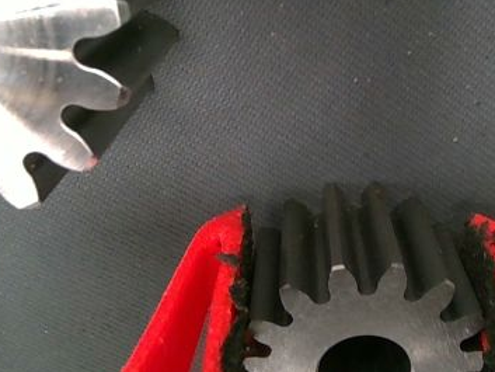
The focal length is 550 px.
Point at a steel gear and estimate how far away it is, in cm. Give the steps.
Position in the image: (369, 281)
Edges: (251, 310), (478, 310)
Span in pixels = 478 - 251 = 227 px
Actual span ≈ 3.3 cm
Depth = focal length × actual span / span in pixels = 550 × 3.3 / 227 = 8.0 cm
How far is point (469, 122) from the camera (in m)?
0.100
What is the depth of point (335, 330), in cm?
7.9
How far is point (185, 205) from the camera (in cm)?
10.6
